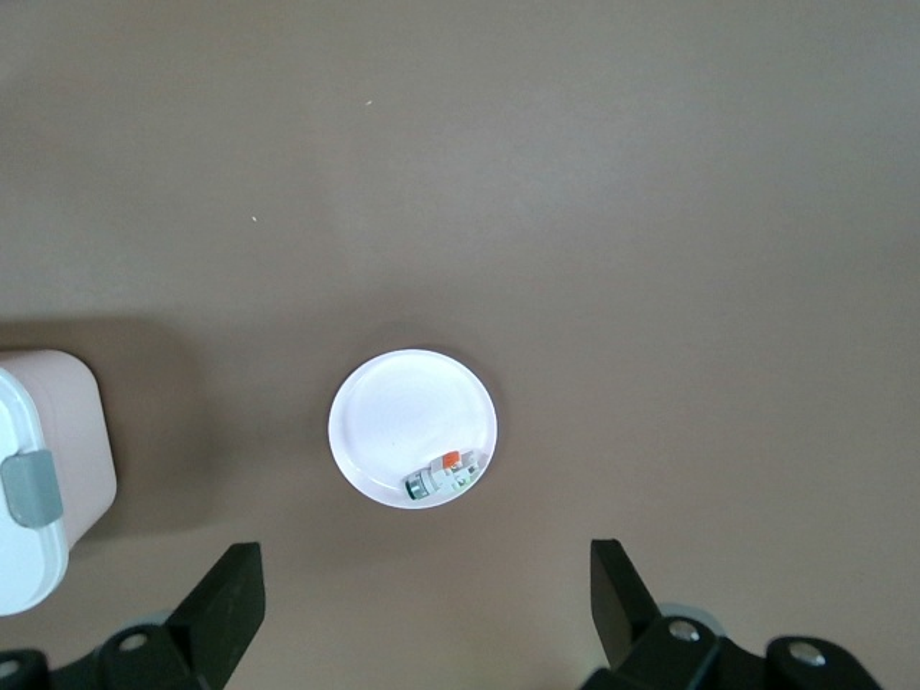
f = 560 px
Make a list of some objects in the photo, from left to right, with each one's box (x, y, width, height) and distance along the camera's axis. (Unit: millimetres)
1. white plastic container: [0, 351, 116, 264]; 502 mm
2. white round plate: [329, 349, 168, 160]; 620 mm
3. small white bottle: [404, 450, 76, 50]; 604 mm

